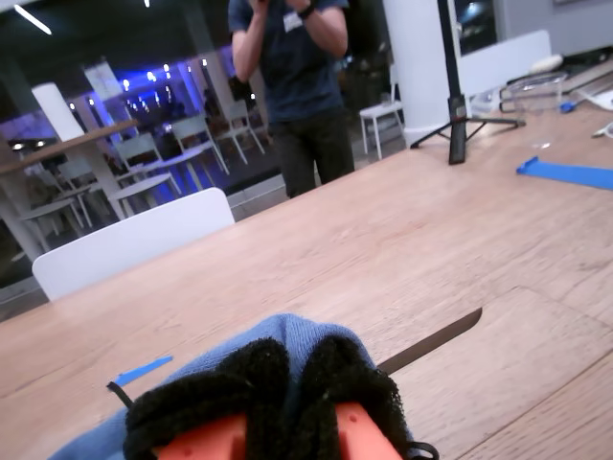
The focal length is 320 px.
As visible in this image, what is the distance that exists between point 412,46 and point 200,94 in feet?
6.365

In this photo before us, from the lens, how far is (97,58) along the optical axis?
9.245ft

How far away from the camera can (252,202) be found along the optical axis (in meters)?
3.479

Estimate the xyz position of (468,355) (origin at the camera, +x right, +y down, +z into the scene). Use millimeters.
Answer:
(148, 98, 254)

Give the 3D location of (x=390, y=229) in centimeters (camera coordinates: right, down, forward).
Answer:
(16.2, 0.0, 47.7)

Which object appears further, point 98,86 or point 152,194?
point 98,86

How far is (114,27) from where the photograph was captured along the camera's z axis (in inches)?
109.81

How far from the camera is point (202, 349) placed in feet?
1.206

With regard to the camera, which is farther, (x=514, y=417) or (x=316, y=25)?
(x=316, y=25)

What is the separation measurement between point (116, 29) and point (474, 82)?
111.47 inches

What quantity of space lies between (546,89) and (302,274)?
0.707 metres

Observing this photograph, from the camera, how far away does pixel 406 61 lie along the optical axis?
2.323 metres

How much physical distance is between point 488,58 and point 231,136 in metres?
2.407

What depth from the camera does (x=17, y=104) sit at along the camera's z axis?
2720 mm

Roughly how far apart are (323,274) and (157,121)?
3.175 metres

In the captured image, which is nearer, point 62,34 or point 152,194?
point 152,194

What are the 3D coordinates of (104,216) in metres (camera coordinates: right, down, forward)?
(-1.606, -0.121, 2.999)

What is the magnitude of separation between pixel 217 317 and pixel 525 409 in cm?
31.6

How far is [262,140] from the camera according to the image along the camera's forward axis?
355.5cm

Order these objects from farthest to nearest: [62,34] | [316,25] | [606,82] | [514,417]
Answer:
[62,34] > [316,25] > [606,82] > [514,417]

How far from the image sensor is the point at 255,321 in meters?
0.384

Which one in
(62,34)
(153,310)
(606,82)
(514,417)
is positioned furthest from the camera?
(62,34)

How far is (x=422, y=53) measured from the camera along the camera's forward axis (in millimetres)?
2219
